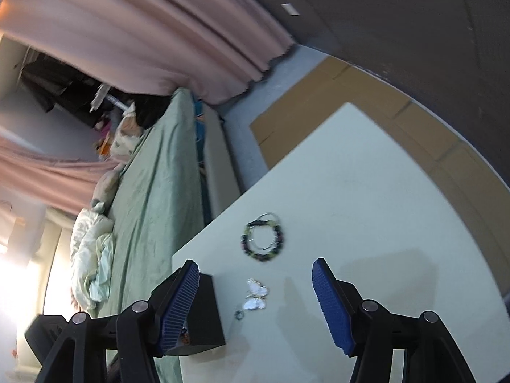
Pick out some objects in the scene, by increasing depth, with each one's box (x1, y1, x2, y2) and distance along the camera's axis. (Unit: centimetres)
black box: [166, 273, 225, 356], 26.0 cm
white butterfly hair clip: [243, 278, 269, 310], 26.9 cm
beaded bracelet: [241, 213, 283, 262], 27.5 cm
white blanket: [70, 209, 114, 311], 99.3 cm
pillow: [91, 163, 125, 214], 152.8 cm

